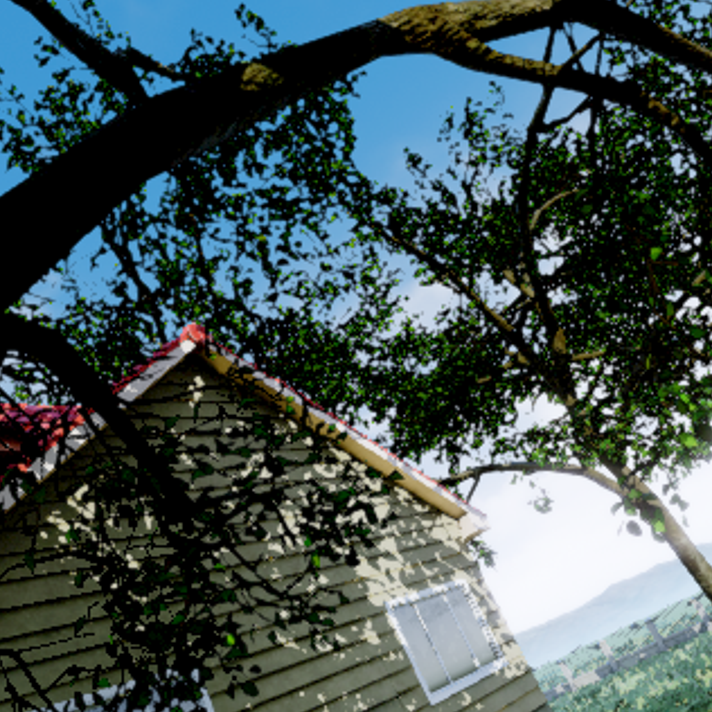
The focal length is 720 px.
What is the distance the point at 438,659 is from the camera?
926 centimetres

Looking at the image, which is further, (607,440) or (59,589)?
(607,440)

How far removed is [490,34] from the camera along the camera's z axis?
319 centimetres

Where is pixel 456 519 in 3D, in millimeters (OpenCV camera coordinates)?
(1656, 2706, 11510)

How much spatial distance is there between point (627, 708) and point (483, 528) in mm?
23558

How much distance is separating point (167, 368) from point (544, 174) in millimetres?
19288

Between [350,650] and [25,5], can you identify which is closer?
[25,5]

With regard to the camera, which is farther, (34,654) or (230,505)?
(230,505)

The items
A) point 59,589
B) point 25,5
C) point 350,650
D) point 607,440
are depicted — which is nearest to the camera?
point 25,5

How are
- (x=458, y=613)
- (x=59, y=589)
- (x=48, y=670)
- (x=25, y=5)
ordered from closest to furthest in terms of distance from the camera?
1. (x=25, y=5)
2. (x=48, y=670)
3. (x=59, y=589)
4. (x=458, y=613)

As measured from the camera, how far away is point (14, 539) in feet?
21.5

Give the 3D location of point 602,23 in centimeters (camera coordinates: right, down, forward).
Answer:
(118, -155, 355)

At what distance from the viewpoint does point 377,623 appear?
29.2 ft

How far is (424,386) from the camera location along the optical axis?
25.7 m

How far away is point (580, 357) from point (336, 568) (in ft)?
75.7

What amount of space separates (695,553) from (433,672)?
48.6ft

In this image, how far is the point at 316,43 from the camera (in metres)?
2.68

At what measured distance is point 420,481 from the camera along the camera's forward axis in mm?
11027

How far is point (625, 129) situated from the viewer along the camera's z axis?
2325 centimetres

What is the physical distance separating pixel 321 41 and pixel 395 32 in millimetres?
366

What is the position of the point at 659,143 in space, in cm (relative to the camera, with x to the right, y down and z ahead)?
(1086, -745, 2623)

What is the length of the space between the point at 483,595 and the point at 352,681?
3372mm

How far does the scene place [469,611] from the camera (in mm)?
10367
